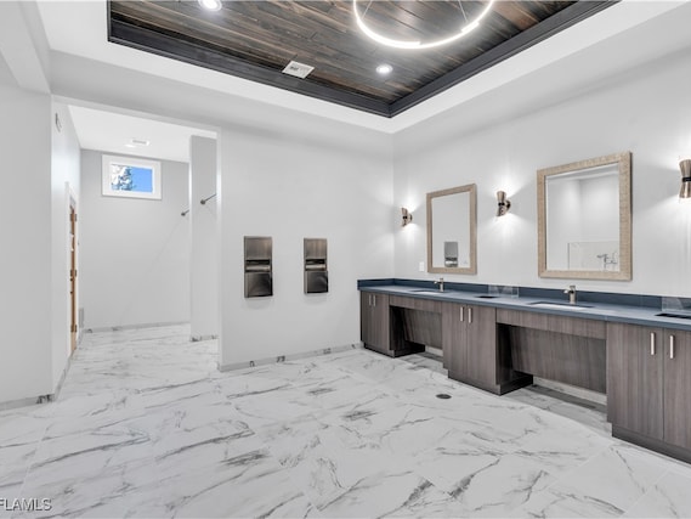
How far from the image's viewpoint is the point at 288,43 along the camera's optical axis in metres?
3.55

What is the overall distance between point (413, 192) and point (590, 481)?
3950mm

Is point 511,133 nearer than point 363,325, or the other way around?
point 511,133

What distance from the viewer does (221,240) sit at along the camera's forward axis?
4.33 metres

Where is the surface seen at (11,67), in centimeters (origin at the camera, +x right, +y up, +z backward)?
(-260, 150, -303)

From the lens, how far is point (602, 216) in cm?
325

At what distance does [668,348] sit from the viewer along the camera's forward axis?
2359mm

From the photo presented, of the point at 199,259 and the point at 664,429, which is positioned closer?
the point at 664,429

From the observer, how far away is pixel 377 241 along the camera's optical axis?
18.2 feet

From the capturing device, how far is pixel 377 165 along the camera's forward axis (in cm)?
559

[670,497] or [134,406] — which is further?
[134,406]

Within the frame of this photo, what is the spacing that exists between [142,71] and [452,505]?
4457mm

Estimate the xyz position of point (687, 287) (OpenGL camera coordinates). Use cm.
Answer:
(255, -21, -274)

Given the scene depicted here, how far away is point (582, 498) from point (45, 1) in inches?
188

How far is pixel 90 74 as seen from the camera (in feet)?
11.8

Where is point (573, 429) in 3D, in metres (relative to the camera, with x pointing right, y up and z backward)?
(1.70, -1.27, -2.78)

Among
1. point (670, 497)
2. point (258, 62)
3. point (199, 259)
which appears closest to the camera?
point (670, 497)

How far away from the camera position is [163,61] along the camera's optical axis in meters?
3.66

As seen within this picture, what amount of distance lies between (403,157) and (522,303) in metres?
2.96

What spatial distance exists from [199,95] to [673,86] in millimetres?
4307

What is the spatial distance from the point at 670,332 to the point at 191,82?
15.4 feet

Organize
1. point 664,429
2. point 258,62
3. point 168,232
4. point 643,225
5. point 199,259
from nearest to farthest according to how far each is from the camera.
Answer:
1. point 664,429
2. point 643,225
3. point 258,62
4. point 199,259
5. point 168,232

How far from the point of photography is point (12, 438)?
281cm
